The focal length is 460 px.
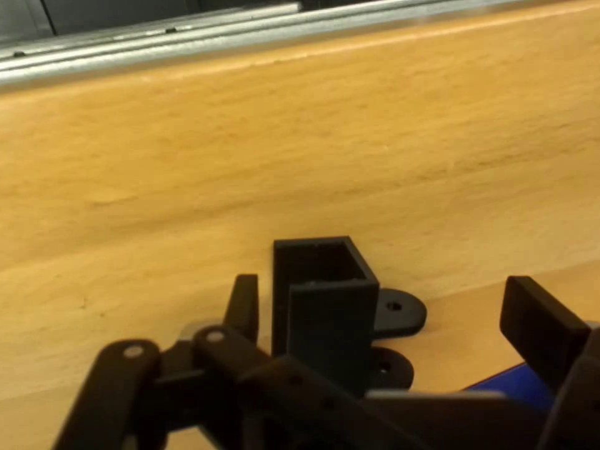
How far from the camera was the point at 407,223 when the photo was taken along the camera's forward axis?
190 mm

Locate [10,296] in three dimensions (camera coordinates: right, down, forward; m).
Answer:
(-0.106, 0.026, 0.168)

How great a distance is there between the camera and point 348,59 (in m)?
0.156

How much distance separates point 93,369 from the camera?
100mm

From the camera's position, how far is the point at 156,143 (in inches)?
6.09

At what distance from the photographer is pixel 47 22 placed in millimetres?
302

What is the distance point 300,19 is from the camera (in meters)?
0.220

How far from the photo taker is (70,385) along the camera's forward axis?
0.190 meters

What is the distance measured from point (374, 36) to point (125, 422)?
0.449ft

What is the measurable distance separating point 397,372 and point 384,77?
0.120 m

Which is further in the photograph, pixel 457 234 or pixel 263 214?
pixel 457 234

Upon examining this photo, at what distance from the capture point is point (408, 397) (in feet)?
0.318

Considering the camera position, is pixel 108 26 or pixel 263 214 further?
pixel 108 26

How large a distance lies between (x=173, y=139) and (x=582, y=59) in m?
0.154

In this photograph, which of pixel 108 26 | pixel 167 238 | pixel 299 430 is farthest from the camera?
pixel 108 26

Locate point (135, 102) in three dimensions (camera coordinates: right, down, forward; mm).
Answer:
(-53, -40, 148)

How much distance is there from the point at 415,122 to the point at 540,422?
0.371 feet

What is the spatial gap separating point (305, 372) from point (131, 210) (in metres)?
0.100

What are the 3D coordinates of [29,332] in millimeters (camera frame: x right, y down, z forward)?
(-104, 41, 176)

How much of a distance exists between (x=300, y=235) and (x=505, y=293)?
0.253ft

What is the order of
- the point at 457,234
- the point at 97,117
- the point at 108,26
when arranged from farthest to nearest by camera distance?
the point at 108,26 > the point at 457,234 > the point at 97,117

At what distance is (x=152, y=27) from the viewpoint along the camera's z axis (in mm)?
227

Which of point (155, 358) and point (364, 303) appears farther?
point (364, 303)
